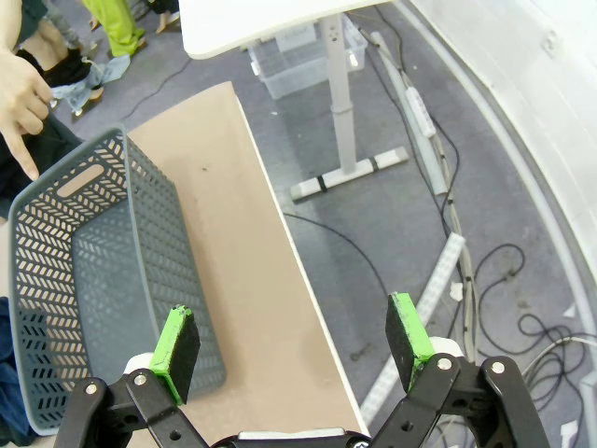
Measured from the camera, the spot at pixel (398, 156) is 133 centimetres away.
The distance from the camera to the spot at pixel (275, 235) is 38 centimetres.
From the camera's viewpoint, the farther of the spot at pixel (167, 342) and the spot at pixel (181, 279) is the spot at pixel (181, 279).
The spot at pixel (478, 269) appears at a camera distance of 115 centimetres.
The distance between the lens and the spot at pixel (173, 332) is 11 centimetres.
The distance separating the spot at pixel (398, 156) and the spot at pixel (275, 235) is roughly 110 centimetres.
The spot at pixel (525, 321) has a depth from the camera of 105 centimetres.
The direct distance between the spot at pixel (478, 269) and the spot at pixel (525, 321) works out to 28 centimetres.
